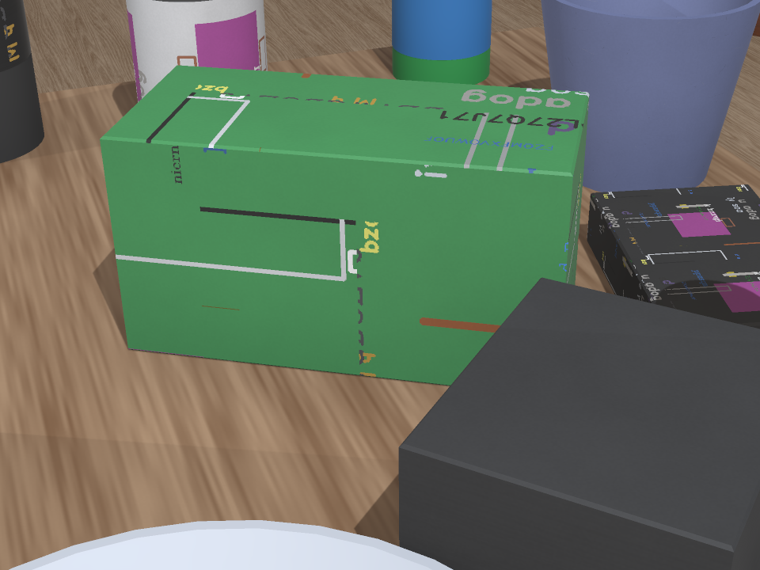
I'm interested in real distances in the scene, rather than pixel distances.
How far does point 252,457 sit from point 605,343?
10.9 centimetres

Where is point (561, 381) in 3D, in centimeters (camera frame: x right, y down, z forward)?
(4.4, 2.3, 29.8)

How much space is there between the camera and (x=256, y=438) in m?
0.364

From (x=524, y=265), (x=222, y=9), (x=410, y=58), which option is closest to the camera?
(x=524, y=265)

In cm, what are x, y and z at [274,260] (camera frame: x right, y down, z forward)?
(-3.2, -0.7, 37.7)

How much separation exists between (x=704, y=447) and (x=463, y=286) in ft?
0.359

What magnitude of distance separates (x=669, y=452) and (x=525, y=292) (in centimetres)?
9.9

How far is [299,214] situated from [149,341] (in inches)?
2.91

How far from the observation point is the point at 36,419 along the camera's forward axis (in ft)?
1.227

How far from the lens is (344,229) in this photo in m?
0.366

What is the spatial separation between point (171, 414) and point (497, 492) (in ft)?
0.454

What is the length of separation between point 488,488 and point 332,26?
3008 millimetres

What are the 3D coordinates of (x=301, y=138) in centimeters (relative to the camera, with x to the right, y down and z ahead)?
(-2.3, -4.3, 36.5)

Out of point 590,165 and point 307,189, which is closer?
point 307,189

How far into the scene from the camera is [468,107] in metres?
0.385

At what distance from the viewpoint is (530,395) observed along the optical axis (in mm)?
293

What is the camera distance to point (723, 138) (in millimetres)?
2529

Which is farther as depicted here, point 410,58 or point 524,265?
point 410,58

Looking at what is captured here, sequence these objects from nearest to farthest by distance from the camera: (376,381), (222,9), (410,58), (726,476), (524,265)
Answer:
(726,476)
(524,265)
(376,381)
(222,9)
(410,58)

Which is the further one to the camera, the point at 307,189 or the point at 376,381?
the point at 376,381

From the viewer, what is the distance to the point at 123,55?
9.902 ft

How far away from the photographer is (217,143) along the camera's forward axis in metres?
0.363

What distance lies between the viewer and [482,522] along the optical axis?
0.276 meters
